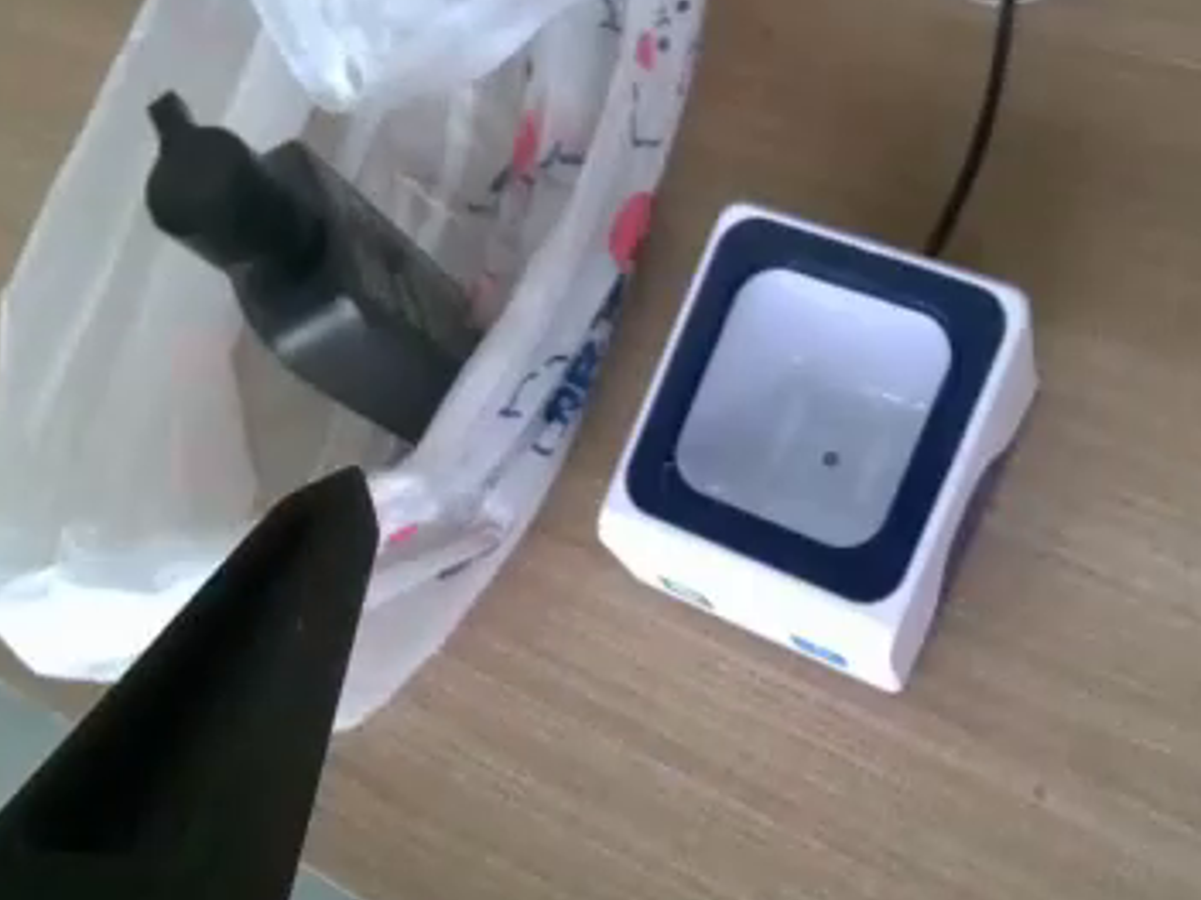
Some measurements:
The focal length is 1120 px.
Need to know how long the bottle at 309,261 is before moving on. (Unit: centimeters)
Roughly 10.6 centimeters
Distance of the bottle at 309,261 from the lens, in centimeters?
Roughly 31.1 centimeters
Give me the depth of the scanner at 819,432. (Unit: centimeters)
Roughly 31.4 centimeters
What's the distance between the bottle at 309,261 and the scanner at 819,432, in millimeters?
Roughly 150 millimeters
